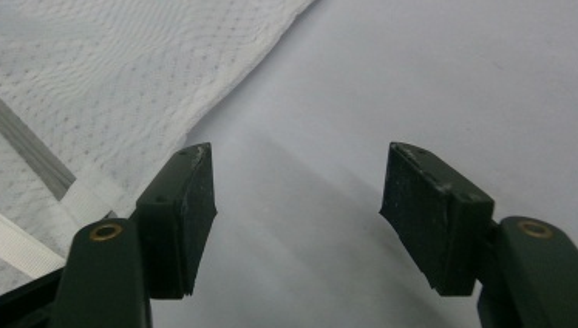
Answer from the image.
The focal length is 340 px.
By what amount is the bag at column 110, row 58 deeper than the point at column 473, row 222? 4.2 inches.
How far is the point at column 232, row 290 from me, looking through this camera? 4.5 inches.
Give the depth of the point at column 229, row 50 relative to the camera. 6.5 inches.
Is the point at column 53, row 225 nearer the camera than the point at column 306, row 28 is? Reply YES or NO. YES.
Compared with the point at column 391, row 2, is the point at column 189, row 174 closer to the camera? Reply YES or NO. YES.
